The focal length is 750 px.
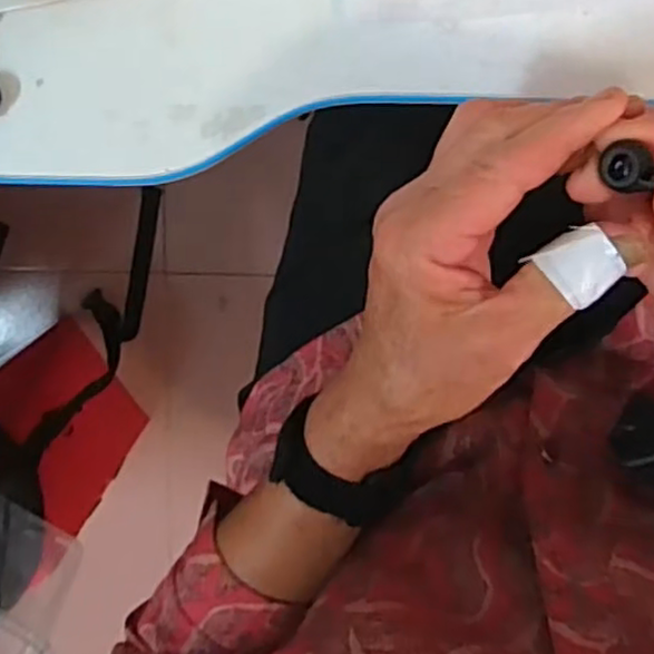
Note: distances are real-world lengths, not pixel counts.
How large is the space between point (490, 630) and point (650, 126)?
0.206 metres

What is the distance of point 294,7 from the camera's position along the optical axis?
1.063 feet

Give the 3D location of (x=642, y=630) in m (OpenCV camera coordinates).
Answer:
(0.117, 0.109, 0.301)

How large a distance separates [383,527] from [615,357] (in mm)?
175

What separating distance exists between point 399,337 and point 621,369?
237 mm

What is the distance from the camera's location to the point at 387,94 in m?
0.337

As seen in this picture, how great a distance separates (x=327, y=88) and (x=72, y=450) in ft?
2.316

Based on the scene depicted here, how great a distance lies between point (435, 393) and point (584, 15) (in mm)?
187

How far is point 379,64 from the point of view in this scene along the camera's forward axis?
0.332 m

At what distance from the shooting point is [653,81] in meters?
0.332

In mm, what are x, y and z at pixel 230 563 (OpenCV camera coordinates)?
(-43, 102, 363)

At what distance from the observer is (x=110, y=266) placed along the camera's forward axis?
103.6cm

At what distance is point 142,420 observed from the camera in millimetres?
1102

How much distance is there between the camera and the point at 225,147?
34.2cm

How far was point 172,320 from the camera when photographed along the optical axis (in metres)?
1.077

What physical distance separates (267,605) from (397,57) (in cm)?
25.5

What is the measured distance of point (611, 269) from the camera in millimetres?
248

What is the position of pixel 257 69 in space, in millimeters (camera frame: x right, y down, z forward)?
(-32, -120, 333)
